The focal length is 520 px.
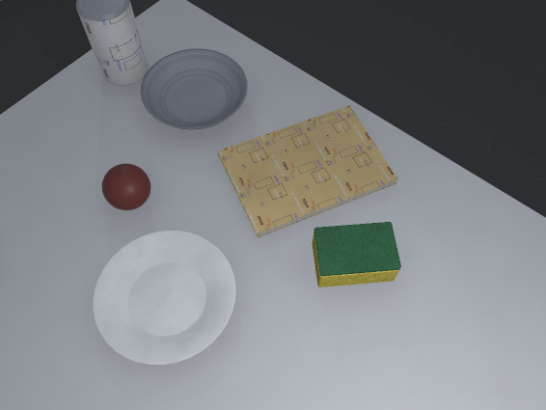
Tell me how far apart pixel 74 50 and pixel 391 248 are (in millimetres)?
1743

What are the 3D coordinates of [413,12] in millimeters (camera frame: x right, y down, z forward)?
(558, -767, 2076)

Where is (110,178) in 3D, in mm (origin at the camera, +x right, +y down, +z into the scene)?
(-189, -30, 612)

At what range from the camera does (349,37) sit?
2.004m

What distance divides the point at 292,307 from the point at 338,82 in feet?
4.691

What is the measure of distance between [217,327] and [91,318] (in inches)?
5.68

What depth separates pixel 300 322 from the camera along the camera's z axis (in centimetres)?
58.1

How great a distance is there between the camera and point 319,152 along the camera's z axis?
0.684 m

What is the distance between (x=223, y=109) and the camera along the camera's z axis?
72.6 centimetres

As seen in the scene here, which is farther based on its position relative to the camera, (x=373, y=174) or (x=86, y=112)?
(x=86, y=112)

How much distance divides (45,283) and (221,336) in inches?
8.40

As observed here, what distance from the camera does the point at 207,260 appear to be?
605 mm

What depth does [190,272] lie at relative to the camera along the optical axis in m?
0.607

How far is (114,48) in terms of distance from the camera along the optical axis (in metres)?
0.691

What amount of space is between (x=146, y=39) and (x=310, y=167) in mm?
340

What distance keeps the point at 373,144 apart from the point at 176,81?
0.294 metres

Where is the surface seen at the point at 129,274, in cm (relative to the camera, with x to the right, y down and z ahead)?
(-16.4, 8.0, 60.1)

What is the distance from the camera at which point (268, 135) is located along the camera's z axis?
698 mm

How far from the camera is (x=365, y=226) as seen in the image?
0.596m
